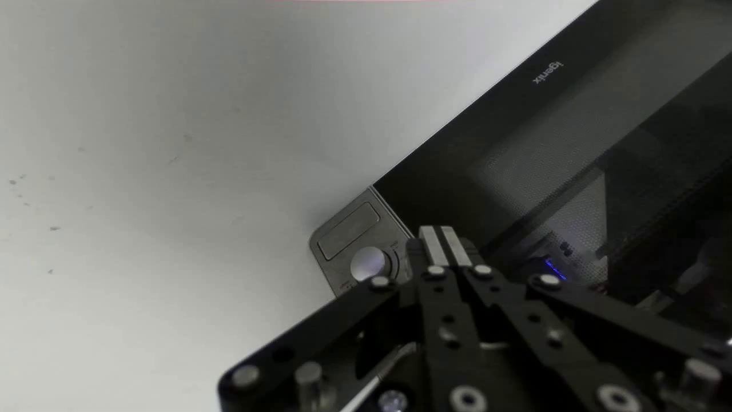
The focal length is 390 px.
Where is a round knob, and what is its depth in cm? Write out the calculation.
Pixel: (369, 262)
Endpoints: (351, 266), (389, 259)
Span in the image = sqrt((389 - 351)^2 + (266 - 259)^2) = 39 px
Physical span ≈ 3.2 cm
Depth = focal length * physical span / span in the image = 390 * 3.2 / 39 = 32.0 cm
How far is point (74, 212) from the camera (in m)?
0.27
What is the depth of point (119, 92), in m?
0.23
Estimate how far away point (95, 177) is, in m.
0.26
